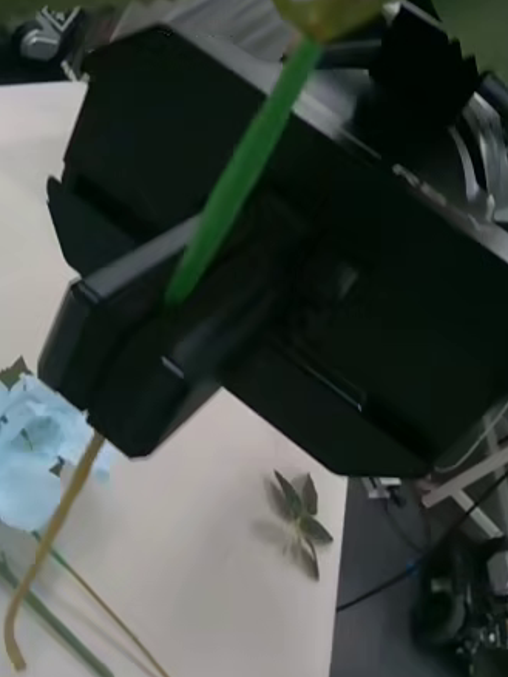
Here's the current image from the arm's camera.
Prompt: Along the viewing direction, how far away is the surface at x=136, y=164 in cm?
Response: 14.4

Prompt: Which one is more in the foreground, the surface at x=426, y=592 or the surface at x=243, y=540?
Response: surface at x=243, y=540

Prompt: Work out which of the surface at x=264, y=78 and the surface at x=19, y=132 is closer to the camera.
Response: surface at x=264, y=78

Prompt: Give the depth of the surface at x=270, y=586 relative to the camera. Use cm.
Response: 58.6

